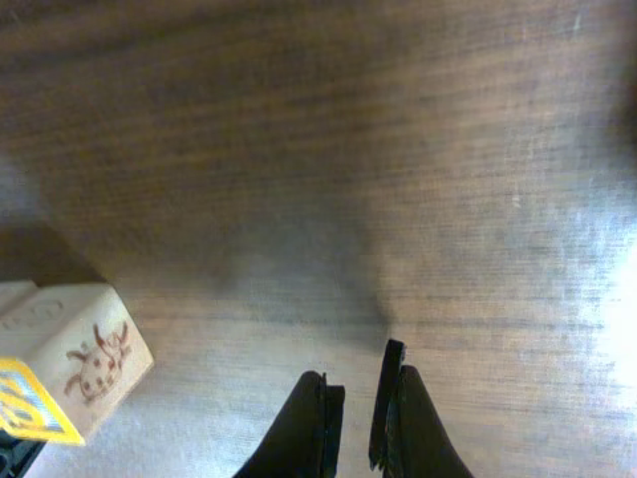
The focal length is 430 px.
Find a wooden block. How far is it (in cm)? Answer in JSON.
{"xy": [56, 363], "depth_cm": 10.8}
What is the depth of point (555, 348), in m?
0.094
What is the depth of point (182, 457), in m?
0.164
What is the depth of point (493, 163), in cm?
7.9
